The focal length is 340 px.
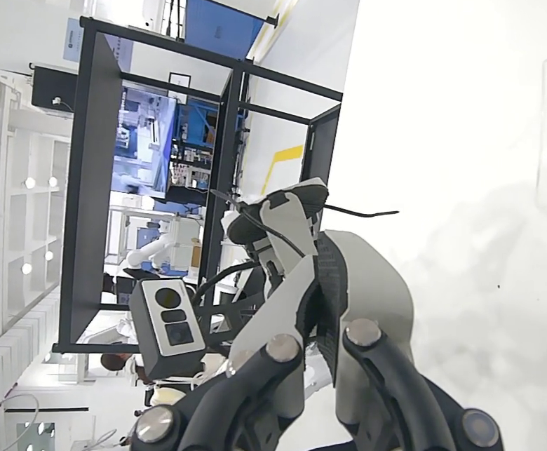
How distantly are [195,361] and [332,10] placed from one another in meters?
2.943

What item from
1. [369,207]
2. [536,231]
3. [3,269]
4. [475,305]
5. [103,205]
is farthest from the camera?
[3,269]

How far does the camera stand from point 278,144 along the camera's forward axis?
3.417 meters

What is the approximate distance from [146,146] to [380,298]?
14.746ft

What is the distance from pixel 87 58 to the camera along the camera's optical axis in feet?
2.722

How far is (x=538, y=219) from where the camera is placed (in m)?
0.208

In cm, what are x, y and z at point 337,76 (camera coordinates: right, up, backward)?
(42.1, 99.6, -224.4)

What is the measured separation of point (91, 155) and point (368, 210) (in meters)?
0.735

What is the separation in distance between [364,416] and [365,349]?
1.9cm

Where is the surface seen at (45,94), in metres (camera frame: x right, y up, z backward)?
(-2.873, 1.644, -4.630)

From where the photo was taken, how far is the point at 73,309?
2.777 feet

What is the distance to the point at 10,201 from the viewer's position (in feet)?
16.017

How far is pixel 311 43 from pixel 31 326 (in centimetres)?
497.3

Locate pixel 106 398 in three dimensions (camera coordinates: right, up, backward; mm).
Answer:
(-2115, -2208, -4558)

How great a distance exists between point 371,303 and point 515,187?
0.706ft

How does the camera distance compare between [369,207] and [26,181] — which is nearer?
[369,207]

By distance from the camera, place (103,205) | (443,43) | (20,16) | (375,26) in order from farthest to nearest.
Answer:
(20,16) → (103,205) → (375,26) → (443,43)

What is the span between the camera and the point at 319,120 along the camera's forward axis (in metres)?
1.247

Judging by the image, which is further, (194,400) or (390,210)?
(390,210)

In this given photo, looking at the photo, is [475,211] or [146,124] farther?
[146,124]

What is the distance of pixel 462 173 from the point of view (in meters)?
0.285

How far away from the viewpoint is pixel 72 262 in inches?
32.92

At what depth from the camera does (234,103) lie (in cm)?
96.6
